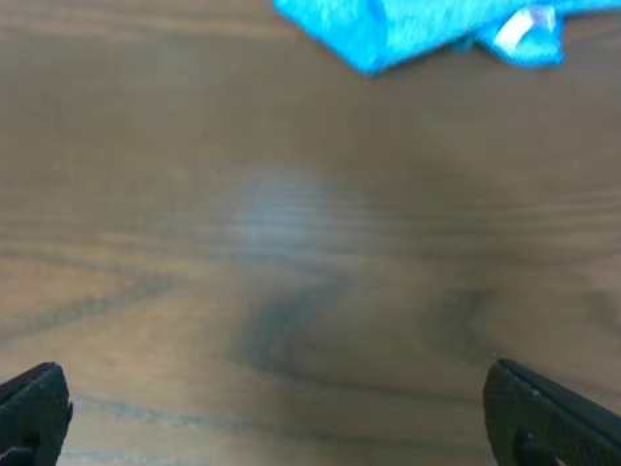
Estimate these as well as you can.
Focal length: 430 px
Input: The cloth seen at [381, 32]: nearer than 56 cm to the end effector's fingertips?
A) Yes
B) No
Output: A
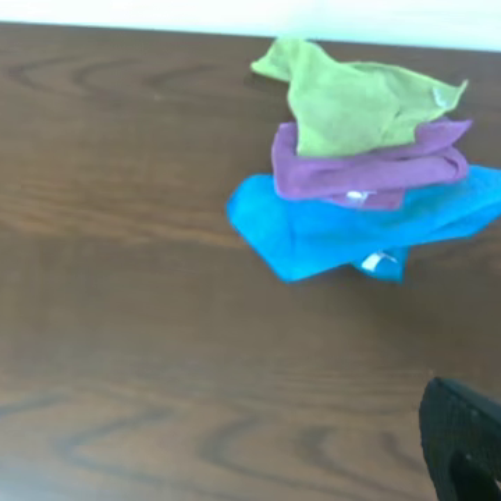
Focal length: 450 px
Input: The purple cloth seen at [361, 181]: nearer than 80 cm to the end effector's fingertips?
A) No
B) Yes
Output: B
